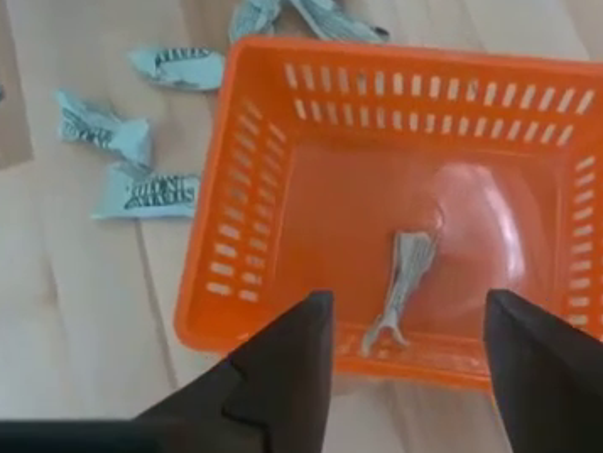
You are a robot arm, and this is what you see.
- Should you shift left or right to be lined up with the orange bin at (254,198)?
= left
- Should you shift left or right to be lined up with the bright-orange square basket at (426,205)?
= right
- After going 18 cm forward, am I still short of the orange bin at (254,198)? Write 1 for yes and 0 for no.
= 0
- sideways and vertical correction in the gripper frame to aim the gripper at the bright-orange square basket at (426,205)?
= right by 1.9 cm, then down by 2.4 cm
